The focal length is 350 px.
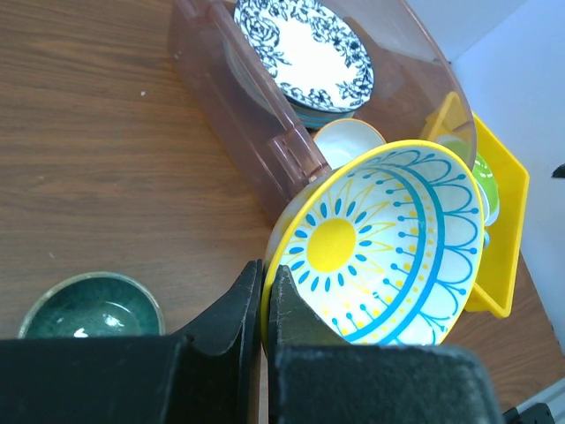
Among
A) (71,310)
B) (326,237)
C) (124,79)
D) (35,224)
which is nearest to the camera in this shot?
(326,237)

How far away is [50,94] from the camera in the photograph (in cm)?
36.4

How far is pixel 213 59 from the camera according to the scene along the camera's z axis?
0.346 m

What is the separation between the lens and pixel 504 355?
1.850 feet

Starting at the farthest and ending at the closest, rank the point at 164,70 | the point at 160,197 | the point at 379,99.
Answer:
the point at 379,99 → the point at 164,70 → the point at 160,197

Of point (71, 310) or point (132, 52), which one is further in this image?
point (132, 52)

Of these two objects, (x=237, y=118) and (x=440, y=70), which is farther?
(x=440, y=70)

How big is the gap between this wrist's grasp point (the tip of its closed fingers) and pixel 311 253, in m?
0.041

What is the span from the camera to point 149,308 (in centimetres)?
26.9

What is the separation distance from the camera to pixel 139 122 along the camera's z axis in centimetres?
40.1

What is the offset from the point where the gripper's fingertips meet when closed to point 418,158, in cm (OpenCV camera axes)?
(6.6, -5.0, 0.5)

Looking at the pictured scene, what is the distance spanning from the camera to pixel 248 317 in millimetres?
88

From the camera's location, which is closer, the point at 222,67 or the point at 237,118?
the point at 222,67

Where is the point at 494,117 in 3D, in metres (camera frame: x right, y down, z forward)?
(0.489, -0.229, 0.805)

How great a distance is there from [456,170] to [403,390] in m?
0.146

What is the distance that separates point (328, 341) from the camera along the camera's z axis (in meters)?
0.073

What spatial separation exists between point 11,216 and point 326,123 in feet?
1.173

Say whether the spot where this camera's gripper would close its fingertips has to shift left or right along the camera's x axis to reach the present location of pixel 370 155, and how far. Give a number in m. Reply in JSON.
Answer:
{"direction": "right", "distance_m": 0.039}

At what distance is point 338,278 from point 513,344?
0.563 meters

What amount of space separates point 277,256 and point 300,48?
44.1 cm

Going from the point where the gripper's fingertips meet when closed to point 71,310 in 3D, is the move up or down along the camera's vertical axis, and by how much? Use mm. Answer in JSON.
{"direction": "down", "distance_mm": 57}

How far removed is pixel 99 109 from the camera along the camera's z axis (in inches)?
15.10

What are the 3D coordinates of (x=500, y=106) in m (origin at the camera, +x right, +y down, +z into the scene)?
(0.495, -0.253, 0.795)

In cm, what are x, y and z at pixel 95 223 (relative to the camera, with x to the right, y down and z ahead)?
(-19.2, 0.9, 34.0)

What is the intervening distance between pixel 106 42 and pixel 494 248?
2.234 feet

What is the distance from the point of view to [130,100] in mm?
406

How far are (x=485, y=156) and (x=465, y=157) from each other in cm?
35.6
